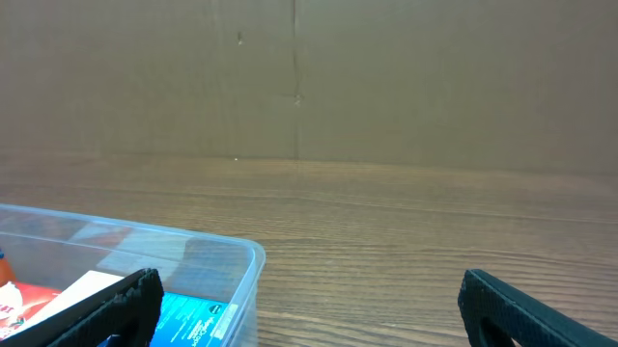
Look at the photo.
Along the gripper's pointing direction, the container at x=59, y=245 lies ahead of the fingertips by 17.9 cm.
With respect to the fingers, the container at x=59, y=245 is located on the left.
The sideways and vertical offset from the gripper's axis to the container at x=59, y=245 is 24.9 cm to the left and 12.5 cm down.
